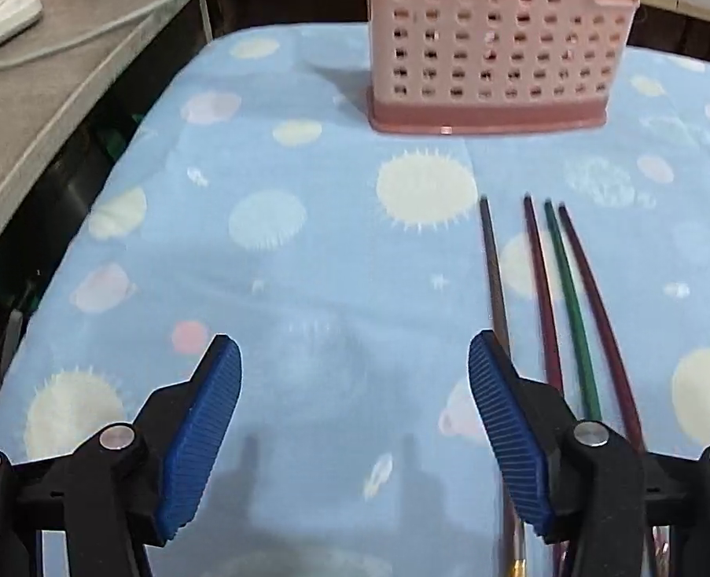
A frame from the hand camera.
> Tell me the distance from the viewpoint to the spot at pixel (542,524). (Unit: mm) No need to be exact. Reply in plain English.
As far as I can tell, the spot at pixel (542,524) is 71mm from the camera.
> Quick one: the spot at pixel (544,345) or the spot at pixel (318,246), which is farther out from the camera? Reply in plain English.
Given the spot at pixel (318,246) and the spot at pixel (544,345), the farther one from the lens is the spot at pixel (318,246).
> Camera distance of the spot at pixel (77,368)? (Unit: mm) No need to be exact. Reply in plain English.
From the lens, the spot at pixel (77,368) is about 221mm away.
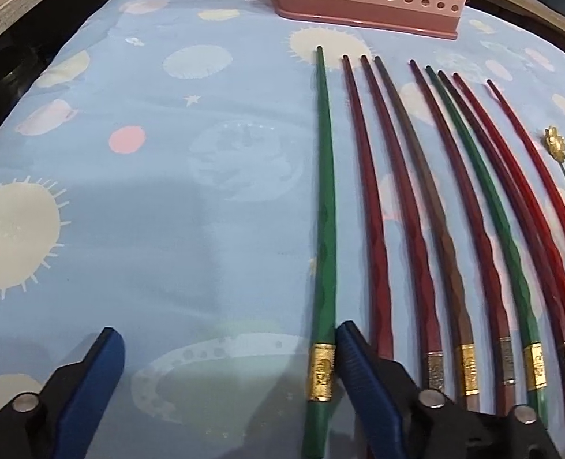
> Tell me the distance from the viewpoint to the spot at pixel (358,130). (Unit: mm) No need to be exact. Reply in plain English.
As far as I can tell, the spot at pixel (358,130) is 182mm from the camera.
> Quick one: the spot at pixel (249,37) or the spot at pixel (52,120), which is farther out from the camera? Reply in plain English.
Given the spot at pixel (52,120) and the spot at pixel (249,37), the farther one from the lens is the spot at pixel (249,37).
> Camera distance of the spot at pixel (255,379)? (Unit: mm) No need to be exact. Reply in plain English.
From the lens, the spot at pixel (255,379) is about 112mm away.
